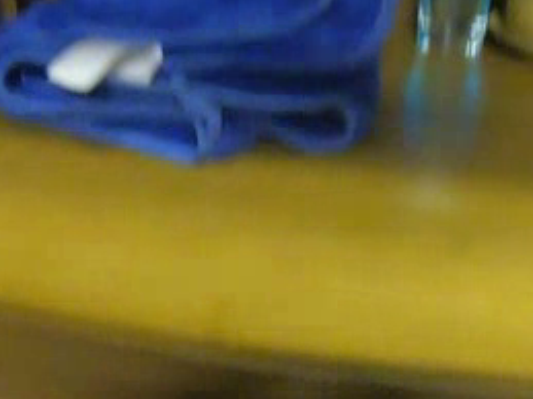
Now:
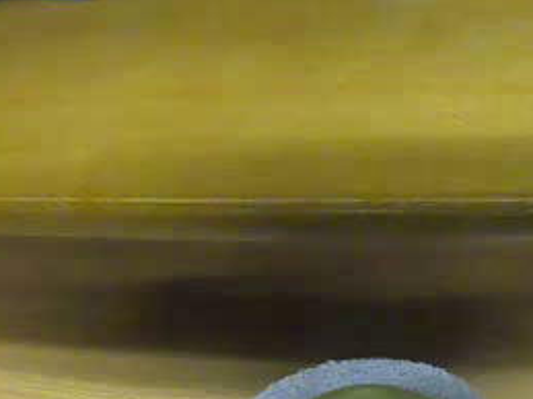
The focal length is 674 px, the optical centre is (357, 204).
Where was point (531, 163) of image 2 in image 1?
[515, 343]
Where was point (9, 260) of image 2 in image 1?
[65, 355]
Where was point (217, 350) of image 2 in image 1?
out of view
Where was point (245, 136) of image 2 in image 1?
[321, 302]
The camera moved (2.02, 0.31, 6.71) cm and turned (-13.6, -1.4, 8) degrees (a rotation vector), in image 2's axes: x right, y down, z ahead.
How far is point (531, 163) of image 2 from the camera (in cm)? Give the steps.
Same point in image 1: (515, 343)
Lens distortion: too large to triangulate
Depth by eye ≈ 13.7 cm
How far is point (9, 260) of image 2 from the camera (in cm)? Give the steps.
Same point in image 1: (65, 355)
Lens distortion: too large to triangulate
Depth by eye ≈ 27.4 cm
